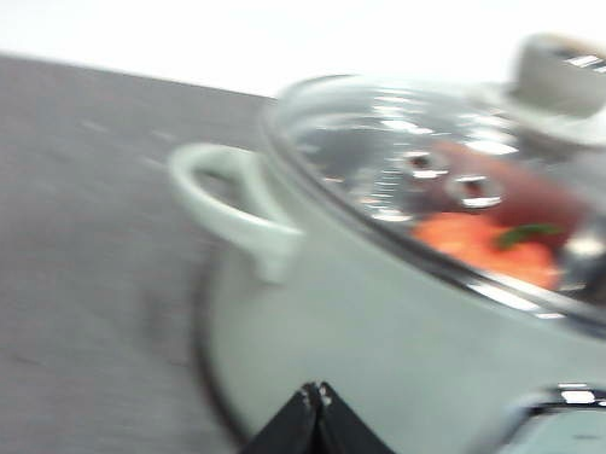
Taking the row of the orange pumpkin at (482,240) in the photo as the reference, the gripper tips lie below it.
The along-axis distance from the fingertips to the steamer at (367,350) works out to 2.1 inches.
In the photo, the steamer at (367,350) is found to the right of the gripper.
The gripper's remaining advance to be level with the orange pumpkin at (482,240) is 6.0 inches.
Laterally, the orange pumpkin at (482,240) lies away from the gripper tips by 3.3 inches to the right.
